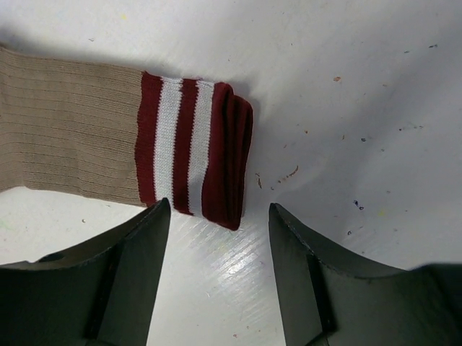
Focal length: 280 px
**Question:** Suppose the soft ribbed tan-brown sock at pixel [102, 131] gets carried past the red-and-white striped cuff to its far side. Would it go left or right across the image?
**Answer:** Right.

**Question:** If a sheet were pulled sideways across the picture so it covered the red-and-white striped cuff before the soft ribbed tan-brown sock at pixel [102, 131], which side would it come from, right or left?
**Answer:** Right.

